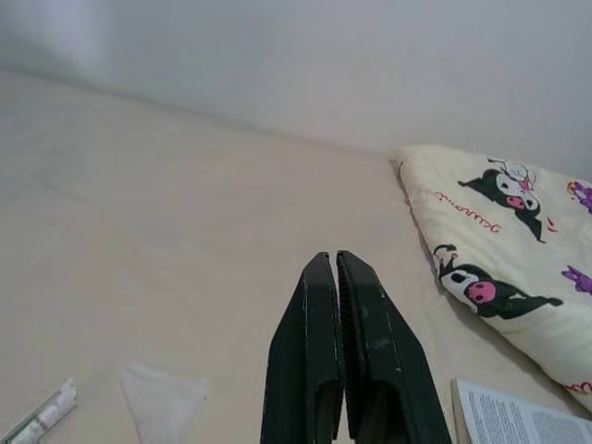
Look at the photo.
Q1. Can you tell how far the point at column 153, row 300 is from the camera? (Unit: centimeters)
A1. 52.1cm

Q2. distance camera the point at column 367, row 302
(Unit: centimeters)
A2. 8.3cm

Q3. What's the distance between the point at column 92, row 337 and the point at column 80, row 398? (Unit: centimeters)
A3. 7.7cm

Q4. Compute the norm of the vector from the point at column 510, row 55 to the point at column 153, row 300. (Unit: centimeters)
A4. 95.1cm

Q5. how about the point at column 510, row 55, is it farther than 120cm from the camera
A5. no

